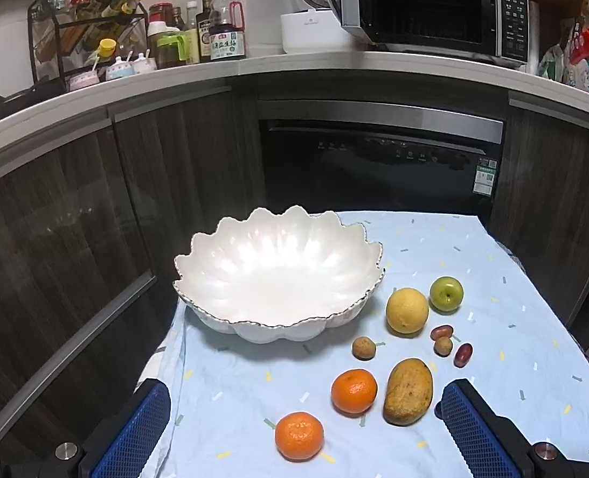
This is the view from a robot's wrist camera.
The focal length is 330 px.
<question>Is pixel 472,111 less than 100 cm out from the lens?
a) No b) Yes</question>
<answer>b</answer>
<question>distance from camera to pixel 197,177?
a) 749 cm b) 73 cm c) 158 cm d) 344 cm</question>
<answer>b</answer>
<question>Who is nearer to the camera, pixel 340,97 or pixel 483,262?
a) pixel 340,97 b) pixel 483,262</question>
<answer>b</answer>
